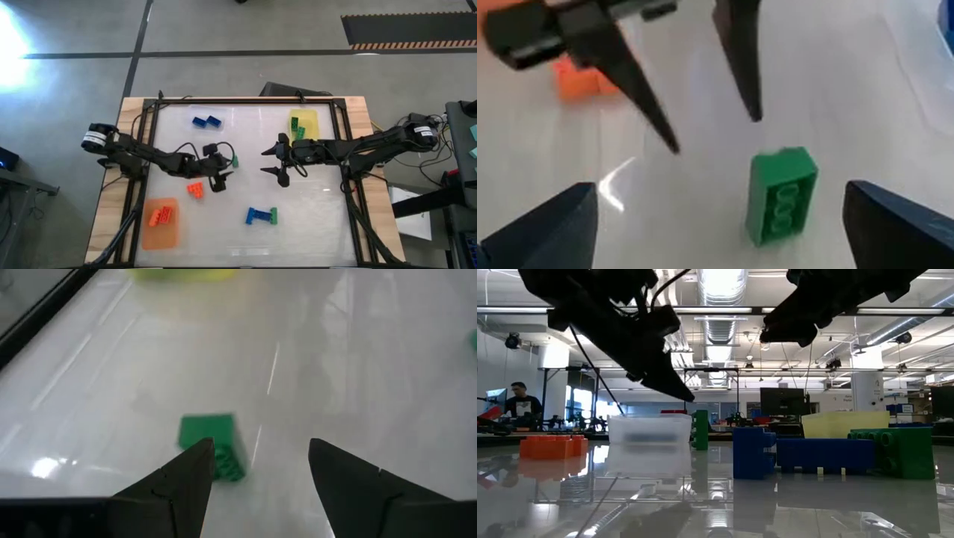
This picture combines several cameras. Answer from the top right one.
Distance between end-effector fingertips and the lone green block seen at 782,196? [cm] 16.2 cm
